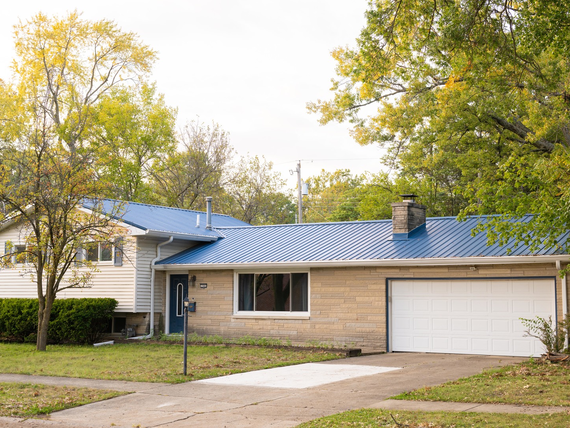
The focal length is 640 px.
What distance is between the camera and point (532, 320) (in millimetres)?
14922

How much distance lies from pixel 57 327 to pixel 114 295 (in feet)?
6.41

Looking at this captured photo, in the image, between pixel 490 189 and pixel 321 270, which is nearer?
pixel 490 189

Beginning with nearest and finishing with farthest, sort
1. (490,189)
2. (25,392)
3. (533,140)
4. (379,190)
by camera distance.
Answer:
1. (25,392)
2. (490,189)
3. (533,140)
4. (379,190)

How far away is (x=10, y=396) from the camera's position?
32.9 ft

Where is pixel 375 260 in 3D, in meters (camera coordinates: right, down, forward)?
(2.38, 1.22, 17.02)

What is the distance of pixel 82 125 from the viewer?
21.1 m

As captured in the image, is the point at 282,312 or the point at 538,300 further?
the point at 282,312

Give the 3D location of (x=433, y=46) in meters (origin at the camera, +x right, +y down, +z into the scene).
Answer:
(4.04, -4.55, 17.58)

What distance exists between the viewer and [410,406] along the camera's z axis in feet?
28.7

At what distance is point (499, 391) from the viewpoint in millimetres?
9764

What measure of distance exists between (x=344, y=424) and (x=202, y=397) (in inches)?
123

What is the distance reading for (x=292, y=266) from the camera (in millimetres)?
18475

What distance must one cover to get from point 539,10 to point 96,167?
736 inches

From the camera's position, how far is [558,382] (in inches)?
413

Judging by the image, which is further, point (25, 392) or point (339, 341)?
point (339, 341)

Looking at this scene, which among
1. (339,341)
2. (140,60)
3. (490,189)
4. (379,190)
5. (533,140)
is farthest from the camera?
(140,60)

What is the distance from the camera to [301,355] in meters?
15.8

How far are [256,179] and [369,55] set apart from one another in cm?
3228

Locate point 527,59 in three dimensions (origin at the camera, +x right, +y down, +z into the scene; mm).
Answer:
(6352, -4057, 16964)

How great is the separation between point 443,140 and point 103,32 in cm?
2210

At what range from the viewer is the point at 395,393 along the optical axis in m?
9.99

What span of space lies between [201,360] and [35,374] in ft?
11.9
